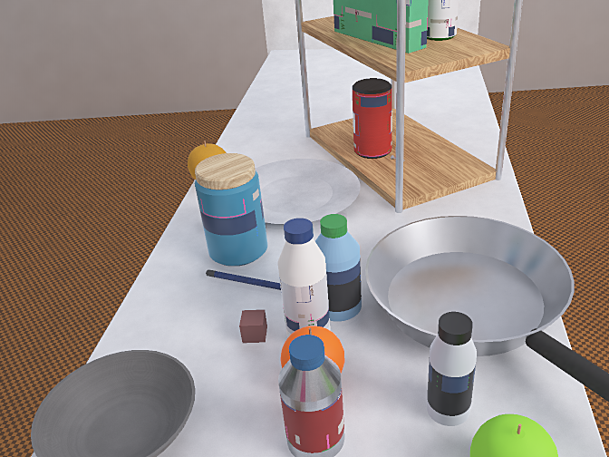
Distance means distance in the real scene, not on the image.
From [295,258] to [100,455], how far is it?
262 mm

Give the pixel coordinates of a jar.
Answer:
[231, 209]

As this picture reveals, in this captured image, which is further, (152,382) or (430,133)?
(430,133)

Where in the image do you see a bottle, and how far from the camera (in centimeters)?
(451, 370), 52.7 centimeters

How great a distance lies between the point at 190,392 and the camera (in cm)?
58.9

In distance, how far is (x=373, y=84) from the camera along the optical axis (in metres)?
0.971

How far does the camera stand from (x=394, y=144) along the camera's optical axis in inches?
41.62

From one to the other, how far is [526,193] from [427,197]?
198.7 centimetres

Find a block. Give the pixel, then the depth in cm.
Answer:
(253,325), 67.4 cm

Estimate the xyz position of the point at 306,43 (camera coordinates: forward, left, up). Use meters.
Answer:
(1.602, -0.007, 0.498)

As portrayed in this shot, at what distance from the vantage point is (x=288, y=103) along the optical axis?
129.3 cm

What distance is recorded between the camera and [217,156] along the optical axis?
79.3 centimetres

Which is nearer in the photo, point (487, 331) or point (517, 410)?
point (517, 410)

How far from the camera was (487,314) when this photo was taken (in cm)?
68.9

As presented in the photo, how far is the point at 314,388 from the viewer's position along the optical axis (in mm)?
503

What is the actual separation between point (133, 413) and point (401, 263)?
1.205ft

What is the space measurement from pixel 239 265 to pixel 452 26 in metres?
0.472

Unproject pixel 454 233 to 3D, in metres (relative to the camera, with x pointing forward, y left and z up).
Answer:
(0.793, -0.202, -0.007)

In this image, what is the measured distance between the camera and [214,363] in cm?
66.6

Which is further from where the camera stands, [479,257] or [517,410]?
[479,257]

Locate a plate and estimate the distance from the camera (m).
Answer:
(305, 189), 0.968 m
